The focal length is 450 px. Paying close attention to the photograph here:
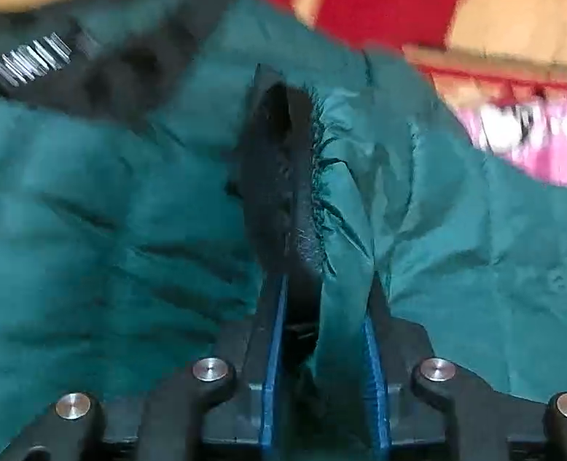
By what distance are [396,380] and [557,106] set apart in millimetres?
318

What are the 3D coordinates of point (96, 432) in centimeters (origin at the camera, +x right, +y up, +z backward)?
(-3.4, -3.7, -7.0)

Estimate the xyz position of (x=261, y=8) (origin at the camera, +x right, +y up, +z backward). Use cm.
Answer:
(-1.3, 11.2, -20.9)

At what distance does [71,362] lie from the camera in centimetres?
11.5

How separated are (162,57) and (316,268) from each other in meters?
0.131

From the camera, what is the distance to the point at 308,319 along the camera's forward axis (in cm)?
11.2

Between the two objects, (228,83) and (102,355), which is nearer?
(102,355)

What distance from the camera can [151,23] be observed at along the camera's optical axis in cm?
18.7

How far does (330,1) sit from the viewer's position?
238 mm

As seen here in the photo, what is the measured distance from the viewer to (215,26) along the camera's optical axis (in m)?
0.198

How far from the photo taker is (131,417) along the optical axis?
0.249 feet

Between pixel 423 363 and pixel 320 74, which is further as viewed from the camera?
pixel 320 74

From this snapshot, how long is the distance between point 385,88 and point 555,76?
0.194 m

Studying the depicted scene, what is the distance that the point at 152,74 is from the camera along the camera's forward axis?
0.617 ft

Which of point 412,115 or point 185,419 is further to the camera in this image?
point 412,115

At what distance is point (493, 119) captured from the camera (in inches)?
11.53

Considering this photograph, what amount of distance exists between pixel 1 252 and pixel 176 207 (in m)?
0.064

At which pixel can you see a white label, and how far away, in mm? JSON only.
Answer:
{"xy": [33, 66], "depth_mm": 171}
